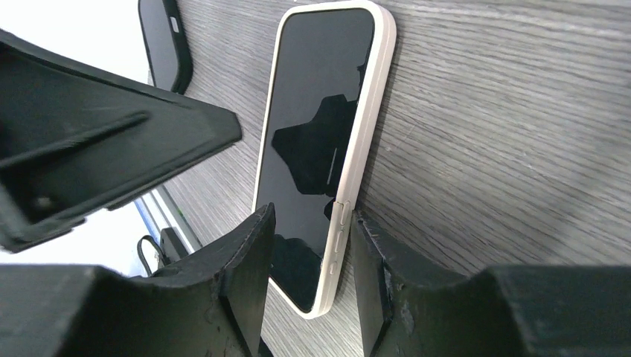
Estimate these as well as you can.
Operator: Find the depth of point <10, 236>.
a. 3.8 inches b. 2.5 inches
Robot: a.
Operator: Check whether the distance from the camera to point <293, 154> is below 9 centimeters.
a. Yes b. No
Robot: b.
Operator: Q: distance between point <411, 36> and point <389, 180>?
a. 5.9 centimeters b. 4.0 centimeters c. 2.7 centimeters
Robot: a.
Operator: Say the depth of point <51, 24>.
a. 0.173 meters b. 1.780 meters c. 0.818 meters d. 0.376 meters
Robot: d.
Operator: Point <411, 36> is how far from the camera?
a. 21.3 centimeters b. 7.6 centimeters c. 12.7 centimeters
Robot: c.
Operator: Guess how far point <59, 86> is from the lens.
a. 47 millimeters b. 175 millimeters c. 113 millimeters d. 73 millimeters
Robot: c.
